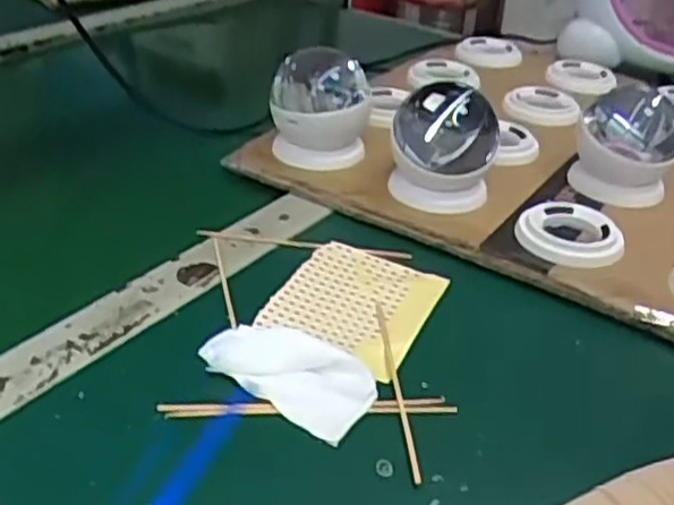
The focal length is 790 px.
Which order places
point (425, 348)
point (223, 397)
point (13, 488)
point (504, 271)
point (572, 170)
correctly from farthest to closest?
point (572, 170) > point (504, 271) > point (425, 348) > point (223, 397) > point (13, 488)

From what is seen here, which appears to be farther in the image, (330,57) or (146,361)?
(330,57)

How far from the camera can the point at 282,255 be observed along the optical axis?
0.538 metres

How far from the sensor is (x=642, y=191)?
60.9cm

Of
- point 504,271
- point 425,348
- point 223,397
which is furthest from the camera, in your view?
point 504,271

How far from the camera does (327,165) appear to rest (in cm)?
63.5

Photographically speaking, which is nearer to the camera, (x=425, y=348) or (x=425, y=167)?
(x=425, y=348)

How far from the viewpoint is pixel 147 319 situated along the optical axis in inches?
18.23

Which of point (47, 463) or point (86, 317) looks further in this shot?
point (86, 317)

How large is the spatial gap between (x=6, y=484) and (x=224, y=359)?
0.120 metres

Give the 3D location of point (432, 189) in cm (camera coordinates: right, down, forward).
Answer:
(7.0, -4.6, 58.0)

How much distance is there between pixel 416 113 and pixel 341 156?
9.2 cm

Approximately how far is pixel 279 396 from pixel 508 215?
266 mm

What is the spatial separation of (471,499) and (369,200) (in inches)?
10.69

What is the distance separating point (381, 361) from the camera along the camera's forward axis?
447 mm

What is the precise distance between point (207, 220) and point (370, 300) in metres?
0.570

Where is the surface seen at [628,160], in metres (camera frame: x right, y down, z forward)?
(0.218, -0.069, 0.588)

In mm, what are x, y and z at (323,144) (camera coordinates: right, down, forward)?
(-11, -86, 631)

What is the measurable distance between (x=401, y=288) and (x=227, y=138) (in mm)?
367

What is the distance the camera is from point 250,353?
1.410 feet

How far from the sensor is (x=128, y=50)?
2223mm

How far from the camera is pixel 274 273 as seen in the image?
52.5cm

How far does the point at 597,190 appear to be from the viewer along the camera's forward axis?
2.047 feet
